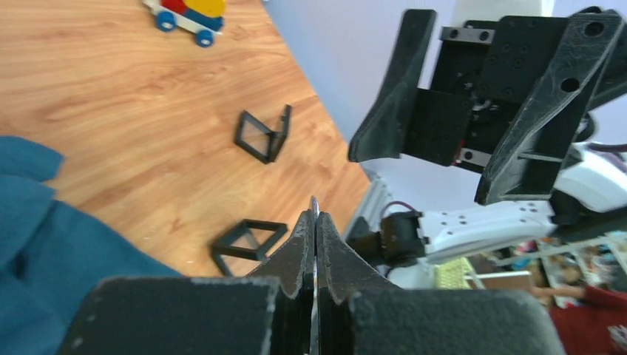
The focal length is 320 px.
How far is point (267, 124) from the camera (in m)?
0.572
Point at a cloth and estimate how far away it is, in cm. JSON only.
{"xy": [63, 251], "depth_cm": 26.5}
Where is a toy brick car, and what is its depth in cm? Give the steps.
Position in the image: (194, 15)
Edge pixels: (155, 23), (223, 23)
Apparent size = 223 - 155 = 68 px
Physical size ~ 9.9 cm
Depth = focal length * physical size / apparent size = 320 * 9.9 / 68 = 46.6 cm
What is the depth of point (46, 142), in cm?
29.4
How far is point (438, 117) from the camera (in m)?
0.224
